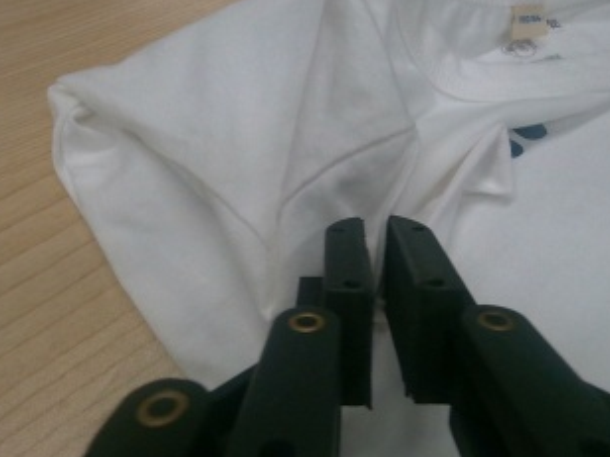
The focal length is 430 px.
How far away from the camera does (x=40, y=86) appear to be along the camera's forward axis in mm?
159

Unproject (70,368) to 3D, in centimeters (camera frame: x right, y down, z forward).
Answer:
(-5.7, 3.4, 10.8)

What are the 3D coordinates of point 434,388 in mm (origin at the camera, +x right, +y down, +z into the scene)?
(22, 27, 72)

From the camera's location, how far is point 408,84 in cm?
13.9

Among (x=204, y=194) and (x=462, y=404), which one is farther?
(x=204, y=194)

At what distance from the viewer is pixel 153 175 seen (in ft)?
0.395

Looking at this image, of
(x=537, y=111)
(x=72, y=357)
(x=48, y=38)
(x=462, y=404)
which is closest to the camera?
(x=462, y=404)

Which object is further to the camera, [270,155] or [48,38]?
[48,38]

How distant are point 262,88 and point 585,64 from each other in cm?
11.9

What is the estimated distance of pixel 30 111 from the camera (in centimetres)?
15.2

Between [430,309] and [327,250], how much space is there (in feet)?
0.080

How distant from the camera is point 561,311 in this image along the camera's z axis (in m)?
0.106

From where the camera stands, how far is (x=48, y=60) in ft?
0.543

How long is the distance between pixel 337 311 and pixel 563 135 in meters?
0.107

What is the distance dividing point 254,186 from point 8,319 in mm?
72

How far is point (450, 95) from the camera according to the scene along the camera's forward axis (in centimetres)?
13.8

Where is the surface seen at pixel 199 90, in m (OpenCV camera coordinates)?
(-0.033, -0.043, 0.136)

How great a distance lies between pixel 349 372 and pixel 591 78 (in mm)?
143

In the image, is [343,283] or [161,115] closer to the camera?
[343,283]

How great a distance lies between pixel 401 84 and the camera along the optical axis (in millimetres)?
138

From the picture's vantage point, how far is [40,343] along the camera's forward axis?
0.111 m

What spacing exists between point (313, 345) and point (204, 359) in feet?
0.129

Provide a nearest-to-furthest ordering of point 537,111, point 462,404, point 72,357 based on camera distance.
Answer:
point 462,404 < point 72,357 < point 537,111
